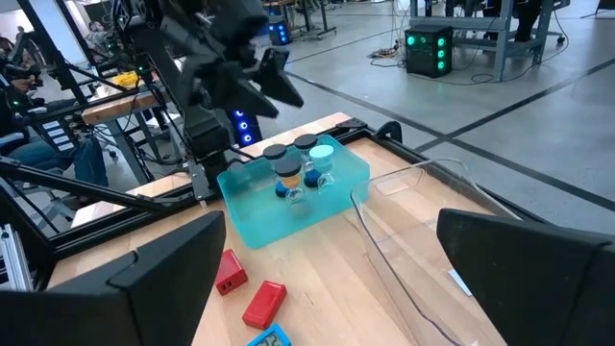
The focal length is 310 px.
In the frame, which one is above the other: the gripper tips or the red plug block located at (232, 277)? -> The gripper tips.
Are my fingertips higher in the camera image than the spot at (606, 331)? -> Yes.
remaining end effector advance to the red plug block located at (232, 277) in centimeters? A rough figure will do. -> 28 centimetres.
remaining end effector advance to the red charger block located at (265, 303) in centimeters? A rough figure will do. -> 23 centimetres.
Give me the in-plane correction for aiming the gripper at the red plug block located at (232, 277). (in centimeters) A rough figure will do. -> 12 centimetres to the left / 25 centimetres down.
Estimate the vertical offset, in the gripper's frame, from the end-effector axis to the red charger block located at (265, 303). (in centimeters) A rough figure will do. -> 25 centimetres down.
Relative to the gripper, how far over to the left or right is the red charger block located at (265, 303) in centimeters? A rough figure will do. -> 6 centimetres to the left.
